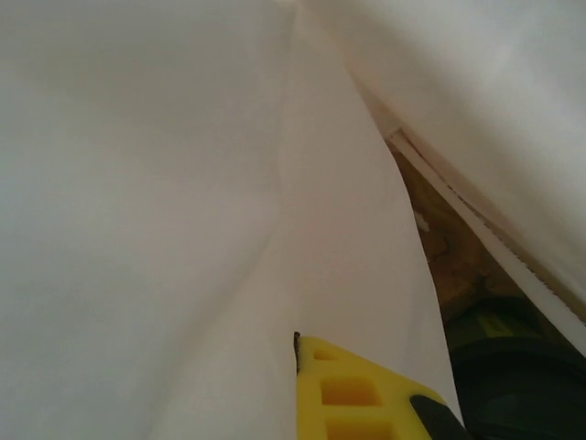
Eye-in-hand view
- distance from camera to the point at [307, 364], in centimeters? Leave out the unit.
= 7
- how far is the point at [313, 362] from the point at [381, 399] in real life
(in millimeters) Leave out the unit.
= 17
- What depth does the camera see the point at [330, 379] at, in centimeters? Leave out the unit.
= 7
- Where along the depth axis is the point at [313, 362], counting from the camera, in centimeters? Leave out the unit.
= 7
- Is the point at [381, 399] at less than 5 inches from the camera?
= Yes.
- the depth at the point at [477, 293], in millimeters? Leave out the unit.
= 213
